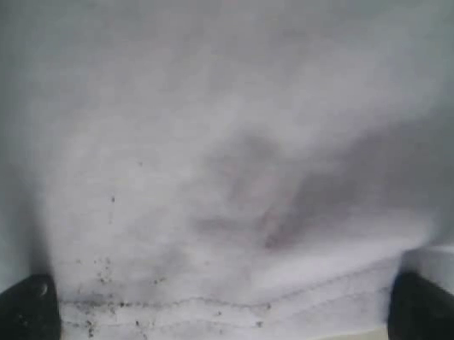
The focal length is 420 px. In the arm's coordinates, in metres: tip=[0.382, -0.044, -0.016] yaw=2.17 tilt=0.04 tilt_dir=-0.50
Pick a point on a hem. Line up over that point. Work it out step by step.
Hem: at (207, 312)
Spot straight below the gripper: (228, 308)
Error right in the picture ≈ -0.006 m
Error up in the picture ≈ 0.000 m
Picture right, in the arm's axes = (cos(yaw), sin(yaw)) = (cos(2.17), sin(2.17)) = (-0.564, 0.826)
Picture up, in the arm's axes = (-sin(yaw), cos(yaw)) = (-0.826, -0.564)
Move = error right · picture right + error up · picture up = -0.006 · (-0.564, 0.826) + 0.000 · (-0.826, -0.564) = (0.003, -0.005) m
Target = tip + move = (0.382, -0.044) + (0.003, -0.005) = (0.385, -0.049) m
Distance to move = √(0.003² + (-0.005)²) = 0.006 m
Lined up already (within 0.02 m)? 0.006 < 0.02, so yes
